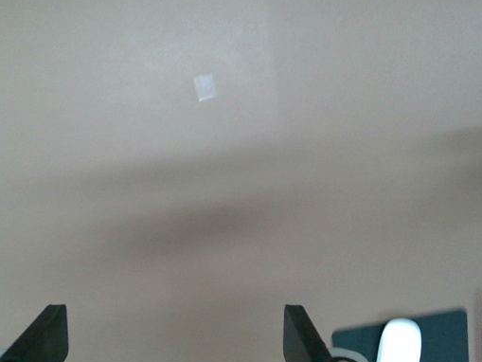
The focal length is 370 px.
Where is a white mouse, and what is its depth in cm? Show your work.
Location: (400, 346)
Endpoints: (378, 347), (421, 354)
Size in the image = sqrt((421 - 378)^2 + (354 - 347)^2) = 44 px
True size ≈ 6.3 cm
Depth = focal length * true size / size in the image = 370 * 6.3 / 44 = 53.0 cm
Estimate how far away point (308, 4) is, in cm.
45.5
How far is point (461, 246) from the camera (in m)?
0.527
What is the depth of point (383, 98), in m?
0.481
